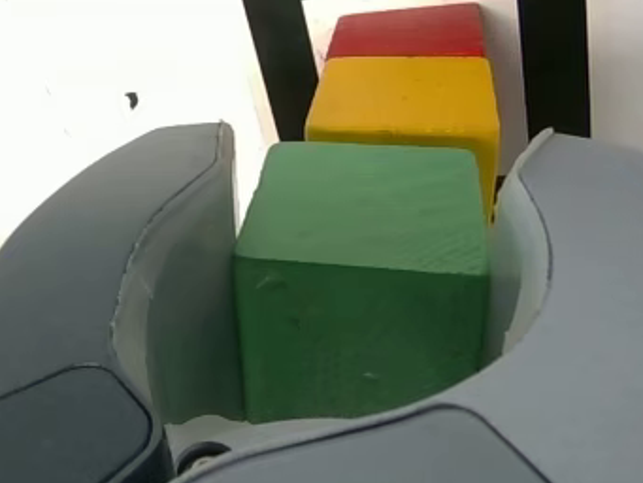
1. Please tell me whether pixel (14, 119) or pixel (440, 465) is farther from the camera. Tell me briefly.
pixel (14, 119)
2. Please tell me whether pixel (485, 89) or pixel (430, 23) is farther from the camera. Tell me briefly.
pixel (430, 23)
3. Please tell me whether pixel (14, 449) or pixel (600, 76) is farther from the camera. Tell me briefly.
pixel (600, 76)
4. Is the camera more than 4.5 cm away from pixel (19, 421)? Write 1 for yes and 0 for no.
1
